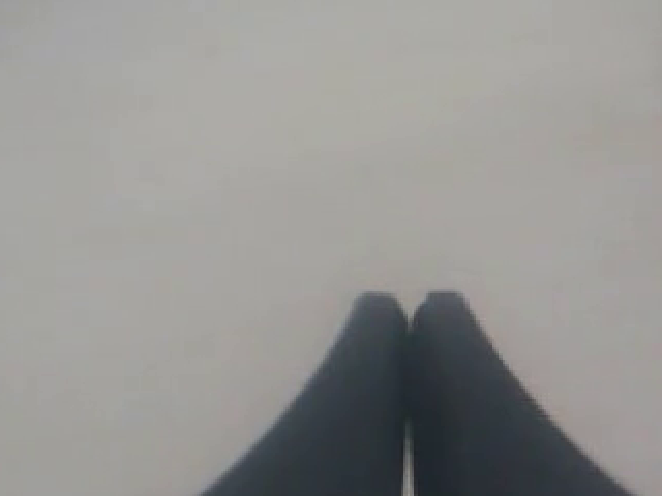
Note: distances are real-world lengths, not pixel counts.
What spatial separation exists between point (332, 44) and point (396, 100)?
0.07 m

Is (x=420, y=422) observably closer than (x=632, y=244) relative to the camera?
Yes

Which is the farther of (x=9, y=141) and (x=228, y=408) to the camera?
(x=9, y=141)

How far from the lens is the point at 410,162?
18.10 inches

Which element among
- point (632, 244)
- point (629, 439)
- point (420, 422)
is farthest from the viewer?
point (632, 244)

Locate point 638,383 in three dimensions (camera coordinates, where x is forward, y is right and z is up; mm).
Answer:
(347, 104, -46)

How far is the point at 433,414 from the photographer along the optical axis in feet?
0.30

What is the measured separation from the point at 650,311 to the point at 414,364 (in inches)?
11.46

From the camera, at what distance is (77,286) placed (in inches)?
16.92

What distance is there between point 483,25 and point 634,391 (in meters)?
0.27

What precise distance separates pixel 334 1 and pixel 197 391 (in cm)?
29.7

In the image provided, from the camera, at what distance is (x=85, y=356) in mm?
398

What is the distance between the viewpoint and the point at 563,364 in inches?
14.07

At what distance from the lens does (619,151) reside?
1.456 ft

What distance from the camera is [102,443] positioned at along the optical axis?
1.199ft

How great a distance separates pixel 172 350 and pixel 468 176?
0.480 feet

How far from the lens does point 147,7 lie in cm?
62.2

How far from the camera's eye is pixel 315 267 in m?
0.42

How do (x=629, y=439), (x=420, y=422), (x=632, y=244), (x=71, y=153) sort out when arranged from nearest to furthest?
(x=420, y=422), (x=629, y=439), (x=632, y=244), (x=71, y=153)

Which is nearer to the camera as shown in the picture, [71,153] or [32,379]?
[32,379]

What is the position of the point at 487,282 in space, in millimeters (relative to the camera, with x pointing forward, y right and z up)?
(394, 60, -13)

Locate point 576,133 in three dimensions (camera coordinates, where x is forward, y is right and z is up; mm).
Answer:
(459, 113, 52)

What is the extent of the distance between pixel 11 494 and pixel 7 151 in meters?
0.21
